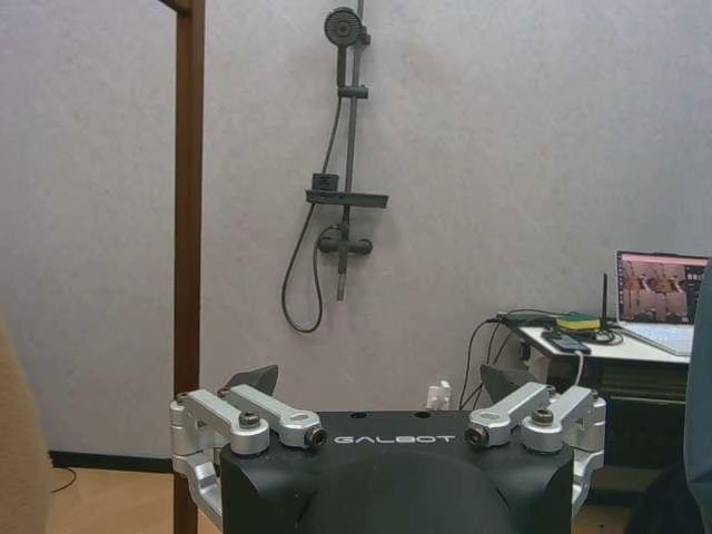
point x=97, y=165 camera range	5.1 ft
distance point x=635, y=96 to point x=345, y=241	3.7 ft
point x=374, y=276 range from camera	5.2 ft
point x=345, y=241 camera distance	4.9 ft
